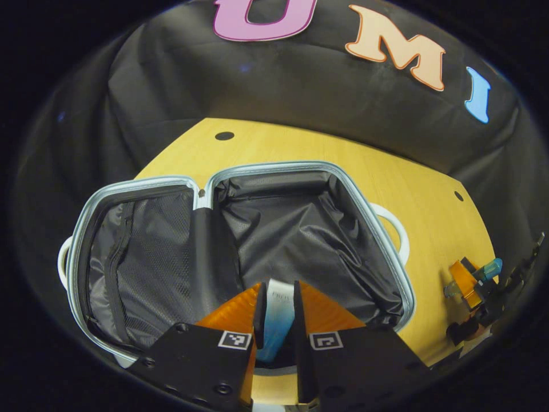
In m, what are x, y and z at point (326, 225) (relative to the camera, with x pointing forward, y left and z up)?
(0.276, -0.081, -0.034)

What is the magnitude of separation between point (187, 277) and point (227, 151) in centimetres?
35.2

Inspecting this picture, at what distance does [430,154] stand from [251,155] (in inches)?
24.15

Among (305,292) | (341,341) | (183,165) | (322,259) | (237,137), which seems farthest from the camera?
(237,137)

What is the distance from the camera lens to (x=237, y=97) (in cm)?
45.6

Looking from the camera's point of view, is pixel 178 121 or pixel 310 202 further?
pixel 178 121

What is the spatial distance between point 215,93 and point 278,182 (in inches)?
17.00

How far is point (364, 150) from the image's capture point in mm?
500

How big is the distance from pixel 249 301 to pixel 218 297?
69 millimetres

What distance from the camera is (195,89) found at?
43.2 cm

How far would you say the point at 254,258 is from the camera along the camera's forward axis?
0.786 ft

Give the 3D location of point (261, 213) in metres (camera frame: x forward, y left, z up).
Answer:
(0.288, 0.021, -0.013)

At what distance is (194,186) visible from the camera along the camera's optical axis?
24.6 centimetres

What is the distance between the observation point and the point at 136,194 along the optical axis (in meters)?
0.240

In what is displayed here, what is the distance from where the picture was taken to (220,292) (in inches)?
6.25

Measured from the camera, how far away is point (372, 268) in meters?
0.215

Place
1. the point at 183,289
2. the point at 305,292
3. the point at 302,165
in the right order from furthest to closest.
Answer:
the point at 302,165 > the point at 183,289 > the point at 305,292

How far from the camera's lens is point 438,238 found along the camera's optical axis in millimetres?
302

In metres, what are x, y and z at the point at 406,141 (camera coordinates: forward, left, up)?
(0.455, -0.431, 0.247)

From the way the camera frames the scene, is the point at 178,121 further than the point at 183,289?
Yes

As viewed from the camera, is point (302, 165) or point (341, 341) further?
point (302, 165)

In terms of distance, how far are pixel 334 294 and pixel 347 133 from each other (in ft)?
1.679

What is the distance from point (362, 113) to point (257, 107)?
0.316 m
